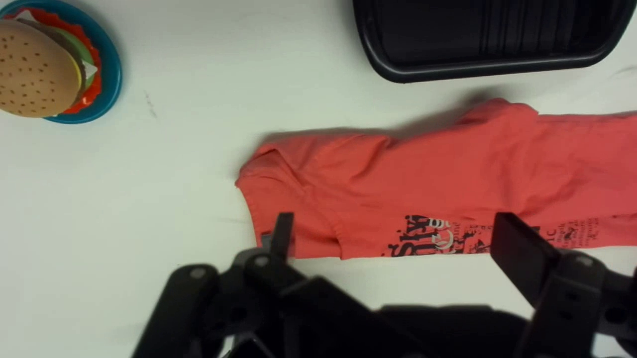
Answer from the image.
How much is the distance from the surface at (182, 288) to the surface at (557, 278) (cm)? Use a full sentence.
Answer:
distance from the surface at (182, 288) to the surface at (557, 278) is roughly 10.3 centimeters
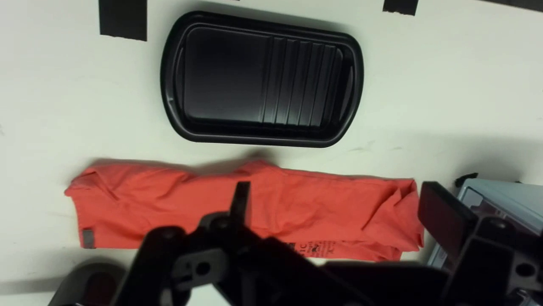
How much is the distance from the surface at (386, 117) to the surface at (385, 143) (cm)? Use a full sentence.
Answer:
distance from the surface at (386, 117) to the surface at (385, 143) is roughly 4.2 centimeters
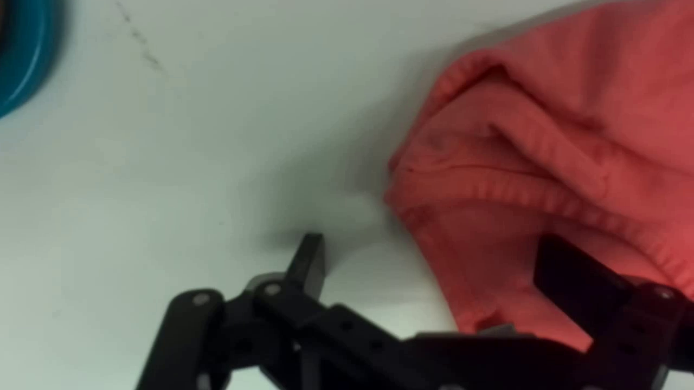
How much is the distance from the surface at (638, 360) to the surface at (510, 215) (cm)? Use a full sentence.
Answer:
distance from the surface at (638, 360) to the surface at (510, 215) is roughly 6.8 centimeters
